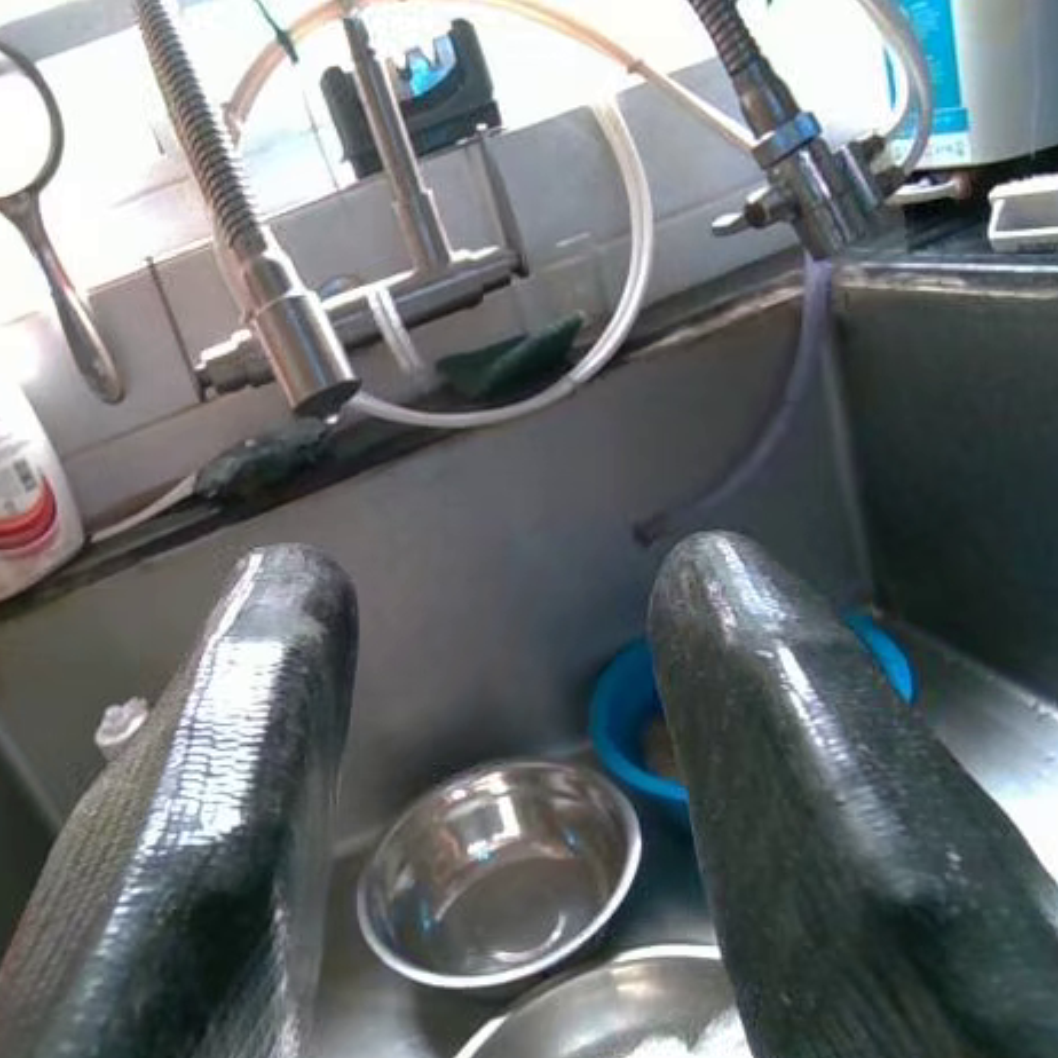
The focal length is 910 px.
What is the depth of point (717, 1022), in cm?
35.7
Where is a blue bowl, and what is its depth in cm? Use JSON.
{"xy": [624, 701], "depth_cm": 51.0}
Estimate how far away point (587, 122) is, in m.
0.506
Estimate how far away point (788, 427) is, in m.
0.512
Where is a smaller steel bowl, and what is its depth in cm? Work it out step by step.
Pixel: (507, 869)
Opposite edges: (367, 941), (633, 808)
Apparent size = √((633 - 367)² + (941 - 808)²) = 297 px
Physical size ≈ 14.3 cm
Depth = focal length · physical size / apparent size = 910 · 14.3 / 297 = 43.8 cm
